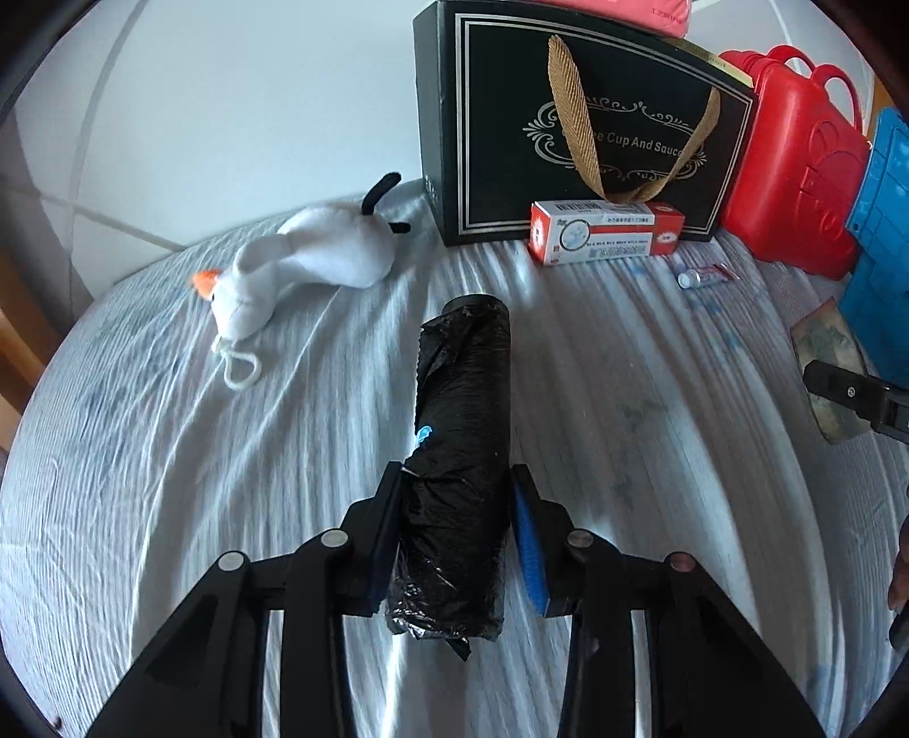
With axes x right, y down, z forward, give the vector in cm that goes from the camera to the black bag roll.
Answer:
(-0.3, 5.6, 8.2)
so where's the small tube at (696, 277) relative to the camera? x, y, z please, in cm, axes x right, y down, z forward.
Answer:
(18.8, -8.3, 21.5)
